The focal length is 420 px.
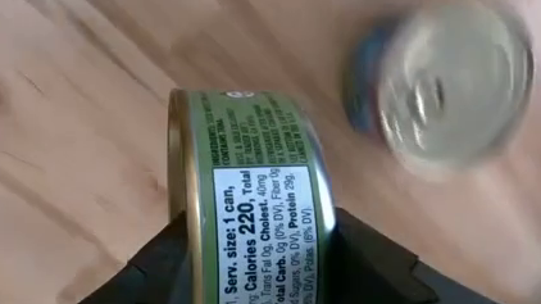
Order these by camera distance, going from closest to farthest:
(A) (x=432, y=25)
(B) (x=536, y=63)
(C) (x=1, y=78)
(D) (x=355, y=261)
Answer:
(D) (x=355, y=261)
(C) (x=1, y=78)
(A) (x=432, y=25)
(B) (x=536, y=63)

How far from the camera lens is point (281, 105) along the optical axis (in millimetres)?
108

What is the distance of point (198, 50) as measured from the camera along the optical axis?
0.206 m

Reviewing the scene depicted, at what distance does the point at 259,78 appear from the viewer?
22.0 cm

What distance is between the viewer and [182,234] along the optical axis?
0.282 ft

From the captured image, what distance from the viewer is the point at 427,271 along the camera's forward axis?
0.244 ft

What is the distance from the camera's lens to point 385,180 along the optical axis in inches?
10.39

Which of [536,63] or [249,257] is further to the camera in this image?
[536,63]

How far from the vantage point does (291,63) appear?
22.4 cm

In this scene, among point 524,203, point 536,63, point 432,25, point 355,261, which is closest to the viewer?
point 355,261

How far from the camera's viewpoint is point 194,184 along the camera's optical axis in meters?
0.089

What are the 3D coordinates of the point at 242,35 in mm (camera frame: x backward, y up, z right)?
(-211, 59, -14)

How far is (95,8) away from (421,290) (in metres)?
0.181

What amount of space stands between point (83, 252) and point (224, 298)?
0.519 feet

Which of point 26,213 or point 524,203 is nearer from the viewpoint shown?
point 26,213

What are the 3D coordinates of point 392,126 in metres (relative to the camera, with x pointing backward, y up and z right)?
(-0.211, 0.013, 0.059)

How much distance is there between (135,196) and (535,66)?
0.841 ft

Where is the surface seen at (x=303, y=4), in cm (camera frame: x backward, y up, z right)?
(-21.7, 7.6, 1.6)

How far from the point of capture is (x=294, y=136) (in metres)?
0.101

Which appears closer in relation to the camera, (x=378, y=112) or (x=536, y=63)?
(x=378, y=112)

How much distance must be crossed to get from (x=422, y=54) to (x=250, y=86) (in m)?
0.085

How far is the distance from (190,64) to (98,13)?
49 mm

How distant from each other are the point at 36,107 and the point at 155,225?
0.283 feet
